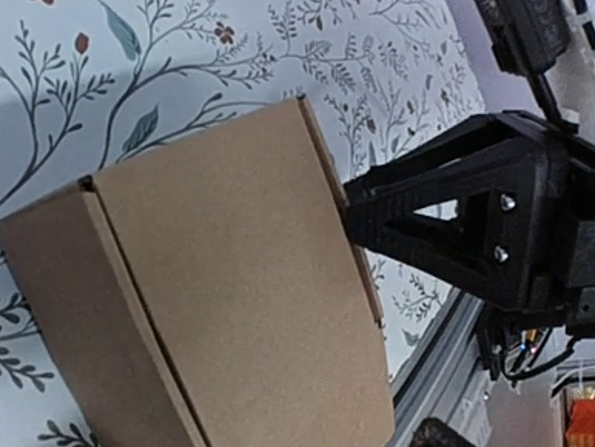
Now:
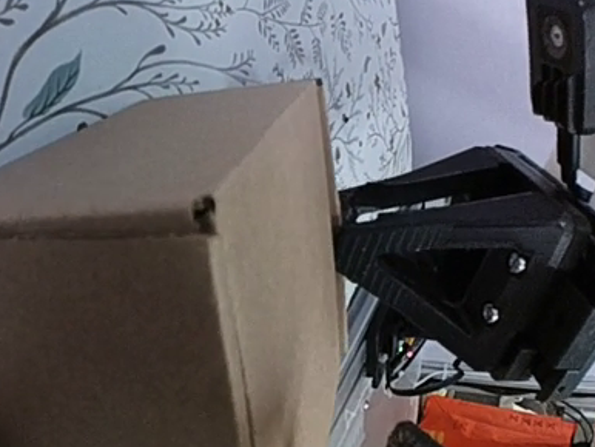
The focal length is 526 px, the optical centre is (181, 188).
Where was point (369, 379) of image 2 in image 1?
[486, 372]
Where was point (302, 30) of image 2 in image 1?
[349, 63]
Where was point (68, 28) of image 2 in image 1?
[146, 90]
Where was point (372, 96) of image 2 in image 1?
[440, 109]
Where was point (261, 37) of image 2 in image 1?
[307, 75]
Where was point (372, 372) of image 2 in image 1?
[488, 364]
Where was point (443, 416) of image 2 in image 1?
[590, 419]
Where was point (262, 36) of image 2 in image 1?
[308, 74]
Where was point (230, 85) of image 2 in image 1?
hidden
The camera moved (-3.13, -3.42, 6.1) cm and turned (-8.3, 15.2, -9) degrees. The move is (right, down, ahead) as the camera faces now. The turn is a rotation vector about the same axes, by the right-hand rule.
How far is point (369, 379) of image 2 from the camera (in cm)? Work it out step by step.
In image 1: (486, 372)
Lens distortion: too large to triangulate
Depth by eye ≈ 43.5 cm
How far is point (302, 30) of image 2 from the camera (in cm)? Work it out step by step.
In image 1: (349, 63)
Lens distortion: too large to triangulate
Depth by eye ≈ 29.7 cm
